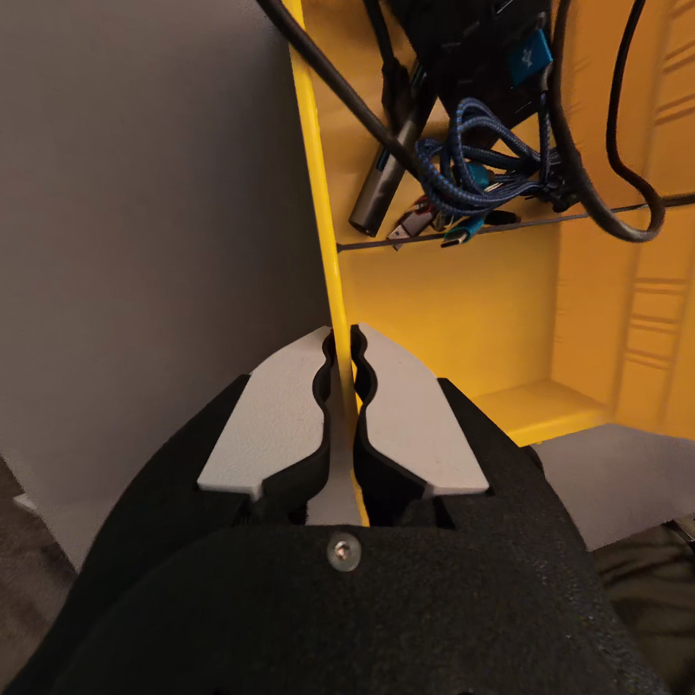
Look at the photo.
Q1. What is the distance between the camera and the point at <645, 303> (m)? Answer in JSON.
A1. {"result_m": 0.179}

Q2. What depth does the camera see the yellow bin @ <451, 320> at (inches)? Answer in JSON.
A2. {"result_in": 8.6}

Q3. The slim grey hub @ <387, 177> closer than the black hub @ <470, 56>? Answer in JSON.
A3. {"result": false}

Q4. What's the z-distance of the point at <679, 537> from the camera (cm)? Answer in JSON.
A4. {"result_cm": 39.7}

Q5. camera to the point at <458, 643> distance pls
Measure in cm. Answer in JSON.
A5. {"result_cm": 4.0}

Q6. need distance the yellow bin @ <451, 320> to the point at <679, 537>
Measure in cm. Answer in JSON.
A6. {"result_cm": 50.0}

